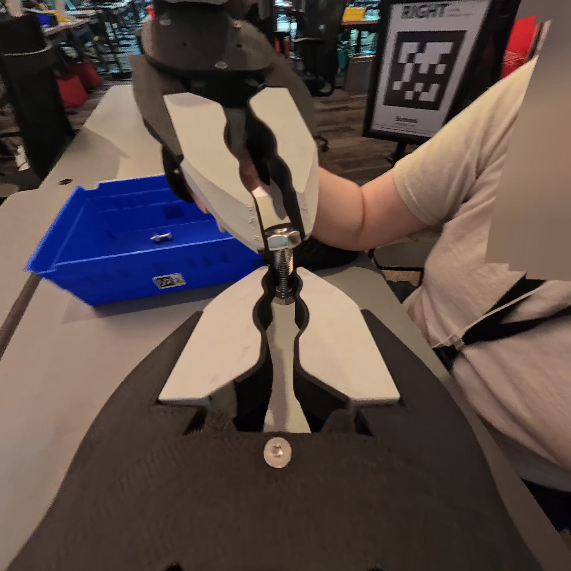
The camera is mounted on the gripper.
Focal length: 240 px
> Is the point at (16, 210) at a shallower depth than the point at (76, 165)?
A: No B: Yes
B
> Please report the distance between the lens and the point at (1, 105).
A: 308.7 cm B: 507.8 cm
A
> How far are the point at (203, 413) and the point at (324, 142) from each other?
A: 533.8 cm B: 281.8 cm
B
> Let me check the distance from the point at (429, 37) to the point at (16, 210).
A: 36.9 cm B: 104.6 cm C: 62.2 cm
B
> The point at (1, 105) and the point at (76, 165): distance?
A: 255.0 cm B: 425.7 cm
B
